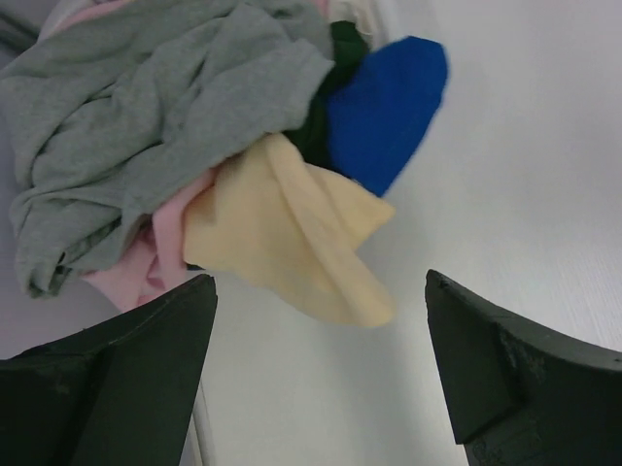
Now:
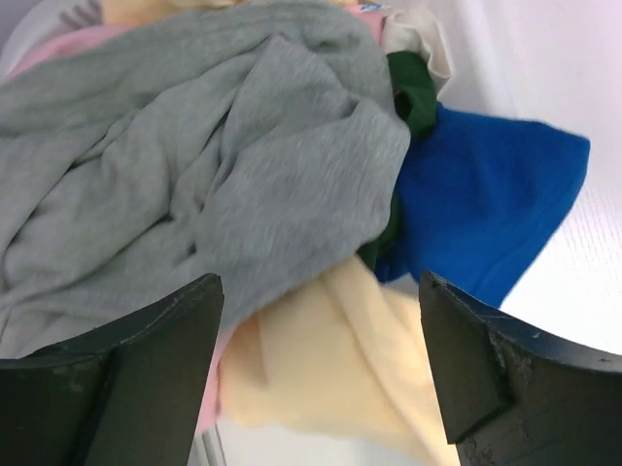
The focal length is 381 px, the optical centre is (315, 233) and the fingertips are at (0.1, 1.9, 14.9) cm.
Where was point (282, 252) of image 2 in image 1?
[231, 131]
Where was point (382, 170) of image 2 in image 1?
[306, 79]
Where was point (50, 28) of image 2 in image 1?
[83, 3]
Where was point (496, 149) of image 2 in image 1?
[390, 65]
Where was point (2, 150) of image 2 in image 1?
[38, 86]
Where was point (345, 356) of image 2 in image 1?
[275, 205]
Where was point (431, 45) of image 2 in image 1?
[359, 12]
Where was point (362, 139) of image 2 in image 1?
[294, 59]
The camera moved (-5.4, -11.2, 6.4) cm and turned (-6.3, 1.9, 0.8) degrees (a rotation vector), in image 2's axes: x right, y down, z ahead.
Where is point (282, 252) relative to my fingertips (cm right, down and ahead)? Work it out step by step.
Same point in image 1: (231, 131)
Lens distortion: small
Corrected for the turn = (231, 131) rotated by (6.3, -1.9, -0.8) degrees = (212, 85)
Disparity in y = 85 - 252 = -167 px
Pixels from centre = 85 - 233 = -148 px
Depth = (focal length · move down - pixels from centre · move ahead) / disparity = (381 · (-11.2) - (-148) · 6.4) / (-167) = (-4267.2 - (-947.2)) / (-167) = -3320 / (-167) = 19.9 cm
Right of the camera = (x - centre x) · depth / focal length = (282 - 315) · 19.9 / 381 = -1.7 cm
Down from the camera = (y - centre y) · depth / focal length = (252 - 233) · 19.9 / 381 = 1.0 cm
From the fingertips = (right, down, depth) - fingertips = (-1.7, 1.0, 19.9) - (0.1, 1.9, 14.9) = (-1.8, -0.9, 5.0) cm
Would closing now pinch that exact spot? no
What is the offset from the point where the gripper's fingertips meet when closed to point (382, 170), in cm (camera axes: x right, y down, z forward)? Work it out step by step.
Same point in image 1: (306, 79)
Lens distortion: small
Corrected for the turn = (306, 79) rotated by (6.3, -1.9, -0.8) degrees = (290, 28)
Disparity in y = 28 - 170 = -142 px
Pixels from centre = 28 - 233 = -205 px
Depth = (focal length · move down - pixels from centre · move ahead) / disparity = (381 · (-11.2) - (-205) · 6.4) / (-142) = (-4267.2 - (-1312)) / (-142) = -2955.2 / (-142) = 20.8 cm
Right of the camera = (x - centre x) · depth / focal length = (382 - 315) · 20.8 / 381 = 3.7 cm
Down from the camera = (y - centre y) · depth / focal length = (170 - 233) · 20.8 / 381 = -3.4 cm
From the fingertips = (right, down, depth) - fingertips = (3.7, -3.4, 20.8) - (0.1, 1.9, 14.9) = (3.6, -5.3, 5.9) cm
Would closing now pinch that exact spot? no
